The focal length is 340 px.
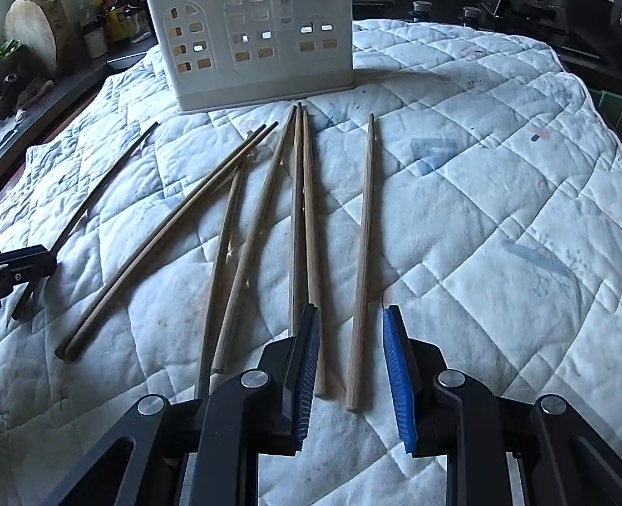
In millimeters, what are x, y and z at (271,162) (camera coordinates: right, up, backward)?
(-30, 68, -252)

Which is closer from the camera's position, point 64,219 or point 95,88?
point 64,219

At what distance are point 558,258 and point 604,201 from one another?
0.293ft

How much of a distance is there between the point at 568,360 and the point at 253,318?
17.2 centimetres

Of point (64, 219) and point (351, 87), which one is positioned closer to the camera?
point (64, 219)

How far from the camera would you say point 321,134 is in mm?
277

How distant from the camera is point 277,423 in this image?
0.071m

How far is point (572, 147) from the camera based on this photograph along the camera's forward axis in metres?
0.236

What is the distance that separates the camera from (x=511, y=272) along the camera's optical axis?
175mm

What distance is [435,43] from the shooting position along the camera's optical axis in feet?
1.315

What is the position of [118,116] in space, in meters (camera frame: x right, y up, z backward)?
(-0.258, 0.172, -0.372)

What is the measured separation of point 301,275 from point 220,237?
0.060m

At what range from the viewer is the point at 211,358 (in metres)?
0.165

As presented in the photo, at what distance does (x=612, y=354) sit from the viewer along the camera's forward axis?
129 millimetres

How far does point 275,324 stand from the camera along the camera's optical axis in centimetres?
17.7

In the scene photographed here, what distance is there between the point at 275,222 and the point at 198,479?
0.180 m

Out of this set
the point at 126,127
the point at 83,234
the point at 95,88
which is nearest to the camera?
the point at 83,234
